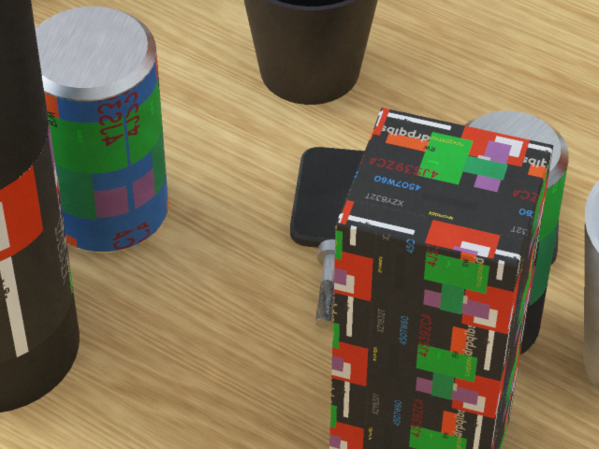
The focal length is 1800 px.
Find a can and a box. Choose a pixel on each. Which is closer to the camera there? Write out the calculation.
Can: at (105, 126), depth ≈ 87.7 cm
Box: at (433, 284), depth ≈ 71.8 cm
Depths: 71.8 < 87.7
Closer to the camera: box
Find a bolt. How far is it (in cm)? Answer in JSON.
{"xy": [326, 283], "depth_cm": 92.5}
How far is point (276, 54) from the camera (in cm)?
99.5
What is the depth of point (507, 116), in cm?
83.2
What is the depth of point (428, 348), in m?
0.749
